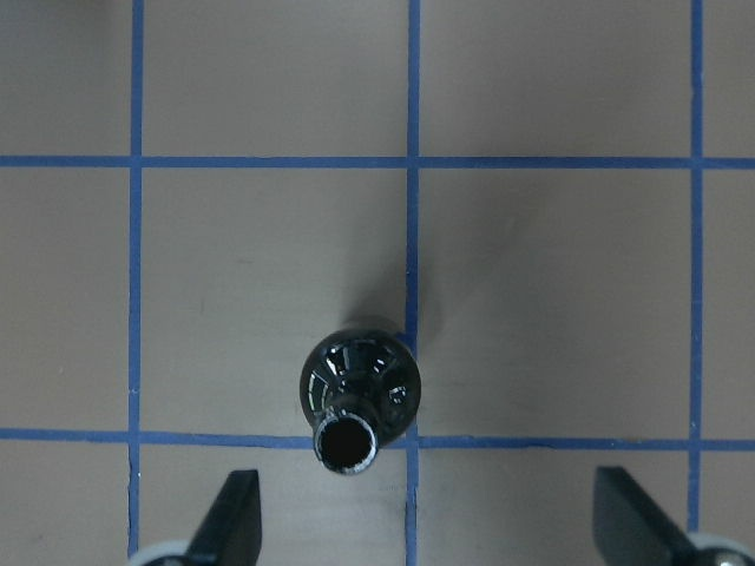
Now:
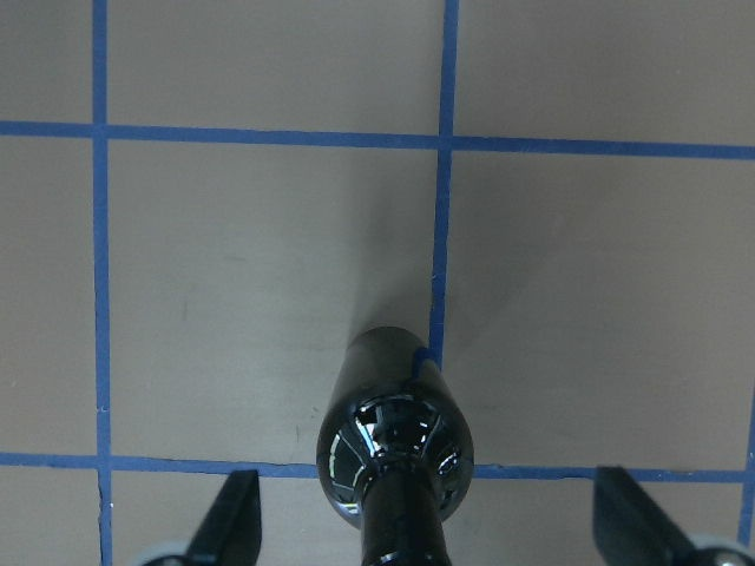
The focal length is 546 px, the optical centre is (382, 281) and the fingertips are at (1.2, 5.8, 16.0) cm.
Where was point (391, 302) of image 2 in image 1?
[372, 294]
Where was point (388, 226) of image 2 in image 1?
[368, 232]
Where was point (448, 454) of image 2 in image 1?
[398, 385]
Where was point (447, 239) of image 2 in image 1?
[417, 241]
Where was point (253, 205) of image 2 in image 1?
[258, 218]
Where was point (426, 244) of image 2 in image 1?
[400, 246]
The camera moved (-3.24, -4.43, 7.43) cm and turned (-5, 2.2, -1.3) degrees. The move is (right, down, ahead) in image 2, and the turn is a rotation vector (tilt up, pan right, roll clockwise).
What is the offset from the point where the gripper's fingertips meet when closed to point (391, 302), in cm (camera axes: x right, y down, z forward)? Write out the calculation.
Same point in image 1: (372, 294)
Lens distortion: small
Corrected for the turn = (372, 294) rotated by (5, -2.2, 1.3) degrees = (351, 246)
Shift in y = 246 − 302 = -56 px
Pixels from centre = 246 − 281 = -35 px
Depth = (focal length × move down − pixels from centre × move ahead) ÷ shift = (546 × (-4.43) − (-35) × 7.43) ÷ (-56) = (-2418.78 − (-260.05)) ÷ (-56) = -2158.73 ÷ (-56) = 38.5 cm
Right of the camera = (x − centre x) × depth ÷ focal length = (391 − 382) × 38.5 ÷ 546 = 0.6 cm
Down from the camera = (y − centre y) × depth ÷ focal length = (302 − 281) × 38.5 ÷ 546 = 1.5 cm
From the fingertips = (right, down, depth) − fingertips = (0.6, 1.5, 38.5) − (1.2, 5.8, 16.0) = (-0.6, -4.3, 22.5) cm
Between the fingers? no
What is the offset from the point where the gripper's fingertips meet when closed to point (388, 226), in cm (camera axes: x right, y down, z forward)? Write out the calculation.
Same point in image 1: (368, 232)
Lens distortion: small
Corrected for the turn = (368, 232) rotated by (5, -2.2, 1.3) degrees = (348, 183)
Shift in y = 183 − 226 = -43 px
Pixels from centre = 183 − 281 = -98 px
Depth = (focal length × move down − pixels from centre × move ahead) ÷ shift = (546 × (-4.43) − (-98) × 7.43) ÷ (-43) = (-2418.78 − (-728.14)) ÷ (-43) = -1690.64 ÷ (-43) = 39.3 cm
Right of the camera = (x − centre x) × depth ÷ focal length = (388 − 382) × 39.3 ÷ 546 = 0.4 cm
Down from the camera = (y − centre y) × depth ÷ focal length = (226 − 281) × 39.3 ÷ 546 = -4.0 cm
From the fingertips = (right, down, depth) − fingertips = (0.4, -4.0, 39.3) − (1.2, 5.8, 16.0) = (-0.8, -9.8, 23.3) cm
Between the fingers? no
